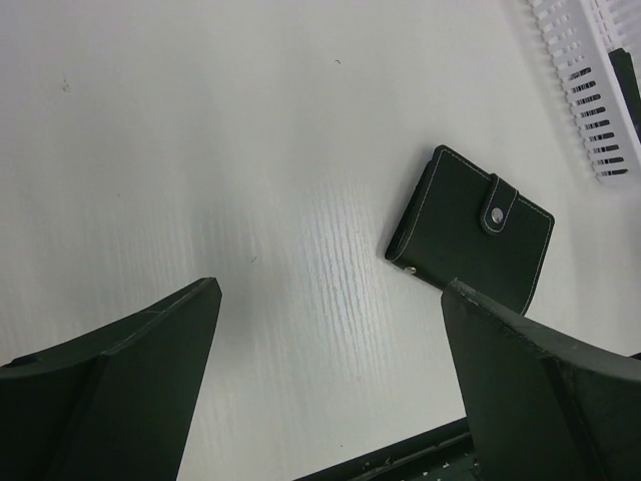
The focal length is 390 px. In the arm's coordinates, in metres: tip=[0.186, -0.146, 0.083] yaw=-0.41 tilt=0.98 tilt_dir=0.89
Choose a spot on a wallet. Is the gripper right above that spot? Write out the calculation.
Wallet: at (471, 228)
Spot straight below the gripper: (282, 282)
Offset right in the image ≈ 0.113 m
Offset up in the image ≈ 0.032 m
Image right, in the arm's axes = (cos(yaw), sin(yaw)) = (cos(-0.41), sin(-0.41)) = (0.917, -0.399)
Image up, in the arm's axes = (-sin(yaw), cos(yaw)) = (0.399, 0.917)
Move = offset right * image right + offset up * image up = 0.113 * (0.917, -0.399) + 0.032 * (0.399, 0.917) = (0.116, -0.016) m
New position = tip + move = (0.186, -0.146) + (0.116, -0.016) = (0.302, -0.162) m
Length of the move = sqrt(0.116^2 + (-0.016)^2) = 0.117 m
Lined up (within 0.02 m)? 0.117 >= 0.02, so no
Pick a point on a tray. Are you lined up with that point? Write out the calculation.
Tray: at (591, 91)
Spot straight below the gripper: (282, 282)
Offset right in the image ≈ 0.212 m
Offset up in the image ≈ 0.129 m
Image right, in the arm's axes = (cos(yaw), sin(yaw)) = (cos(-0.41), sin(-0.41)) = (0.917, -0.399)
Image up, in the arm's axes = (-sin(yaw), cos(yaw)) = (0.399, 0.917)
Move = offset right * image right + offset up * image up = 0.212 * (0.917, -0.399) + 0.129 * (0.399, 0.917) = (0.246, 0.034) m
New position = tip + move = (0.186, -0.146) + (0.246, 0.034) = (0.432, -0.112) m
Length of the move = sqrt(0.246^2 + 0.034^2) = 0.248 m
Lined up (within 0.02 m)? 0.248 >= 0.02, so no
